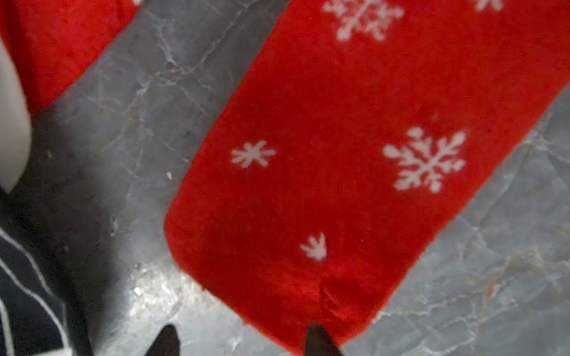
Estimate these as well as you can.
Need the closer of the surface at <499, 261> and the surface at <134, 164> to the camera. the surface at <134, 164>
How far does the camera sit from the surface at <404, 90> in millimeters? 92mm
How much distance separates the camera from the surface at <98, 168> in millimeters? 107mm
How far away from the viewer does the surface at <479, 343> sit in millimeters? 147mm
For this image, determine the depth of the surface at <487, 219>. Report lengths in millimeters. 133mm
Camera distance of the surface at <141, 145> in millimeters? 107mm
